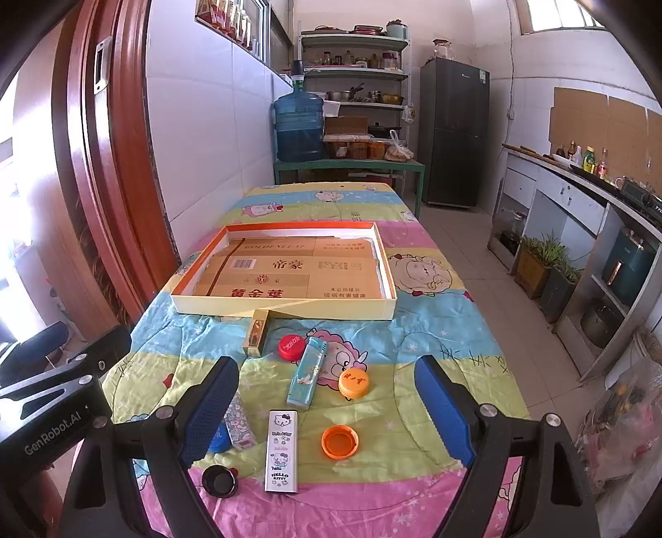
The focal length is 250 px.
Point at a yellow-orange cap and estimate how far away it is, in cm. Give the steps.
Location: (352, 382)
Edges: (338, 383), (369, 383)
Apparent size = 369 - 338 = 31 px
Real size ≈ 2.9 cm
Depth = focal length * real size / apparent size = 250 * 2.9 / 31 = 23.4 cm
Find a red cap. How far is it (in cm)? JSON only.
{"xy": [290, 346], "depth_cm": 26.6}
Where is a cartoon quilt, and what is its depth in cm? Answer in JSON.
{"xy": [396, 488], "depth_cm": 15.3}
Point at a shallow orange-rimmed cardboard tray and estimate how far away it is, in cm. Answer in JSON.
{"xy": [194, 282], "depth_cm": 36.2}
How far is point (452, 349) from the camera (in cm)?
26.8
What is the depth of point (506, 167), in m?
1.181
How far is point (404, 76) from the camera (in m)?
1.631
